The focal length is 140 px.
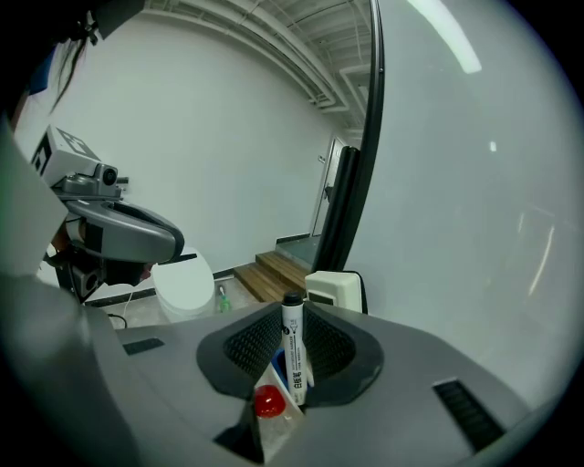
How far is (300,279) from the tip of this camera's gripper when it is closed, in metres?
1.532

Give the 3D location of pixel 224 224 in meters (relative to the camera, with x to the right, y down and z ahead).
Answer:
(-0.768, -0.109, 1.453)

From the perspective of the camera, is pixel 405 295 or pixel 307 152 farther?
pixel 307 152

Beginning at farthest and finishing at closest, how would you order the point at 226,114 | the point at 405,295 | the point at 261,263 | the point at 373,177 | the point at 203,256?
the point at 261,263, the point at 203,256, the point at 226,114, the point at 373,177, the point at 405,295

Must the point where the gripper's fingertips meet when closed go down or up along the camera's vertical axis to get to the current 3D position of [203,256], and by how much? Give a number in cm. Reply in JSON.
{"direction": "down", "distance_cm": 19.6}

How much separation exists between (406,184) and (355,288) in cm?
10.1

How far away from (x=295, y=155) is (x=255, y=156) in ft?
2.126

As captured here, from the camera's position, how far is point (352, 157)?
5.28 inches

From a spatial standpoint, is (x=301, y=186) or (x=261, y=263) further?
(x=301, y=186)

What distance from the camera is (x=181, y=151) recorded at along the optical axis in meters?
0.899

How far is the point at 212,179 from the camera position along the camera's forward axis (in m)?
1.196

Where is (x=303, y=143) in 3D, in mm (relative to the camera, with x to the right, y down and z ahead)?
(162, -1367, 1855)

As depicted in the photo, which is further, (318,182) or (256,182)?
(318,182)

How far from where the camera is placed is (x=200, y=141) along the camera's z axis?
980mm

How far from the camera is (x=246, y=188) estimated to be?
150.5cm

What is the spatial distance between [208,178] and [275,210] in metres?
0.967

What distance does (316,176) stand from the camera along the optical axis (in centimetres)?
232.4

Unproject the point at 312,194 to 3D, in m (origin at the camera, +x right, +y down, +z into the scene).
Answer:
(0.358, -0.717, 2.415)

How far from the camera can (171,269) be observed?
0.817m

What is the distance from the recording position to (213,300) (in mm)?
805

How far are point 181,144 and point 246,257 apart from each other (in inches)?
58.91

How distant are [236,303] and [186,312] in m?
0.686

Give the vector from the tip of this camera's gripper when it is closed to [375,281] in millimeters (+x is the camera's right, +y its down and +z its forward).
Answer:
(88, -7, 13)

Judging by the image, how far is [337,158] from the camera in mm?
2611

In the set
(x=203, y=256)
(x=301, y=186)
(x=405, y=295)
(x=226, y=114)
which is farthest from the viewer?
(x=301, y=186)

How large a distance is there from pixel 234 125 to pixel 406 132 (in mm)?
1616

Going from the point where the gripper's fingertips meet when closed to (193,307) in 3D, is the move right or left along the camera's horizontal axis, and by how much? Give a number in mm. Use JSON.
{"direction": "left", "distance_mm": 573}
